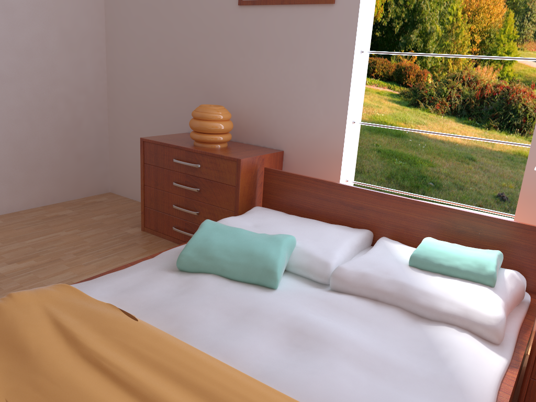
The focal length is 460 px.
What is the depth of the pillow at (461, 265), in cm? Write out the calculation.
Edges: (415, 249), (498, 270)
Actual size ~ 34.0 cm
Size in pixels = sqrt((498 - 415)**2 + (270 - 249)**2) = 86 px
Distance from the camera = focal length * actual size / size in pixels = 460 * 34.0 / 86 = 181.9 cm
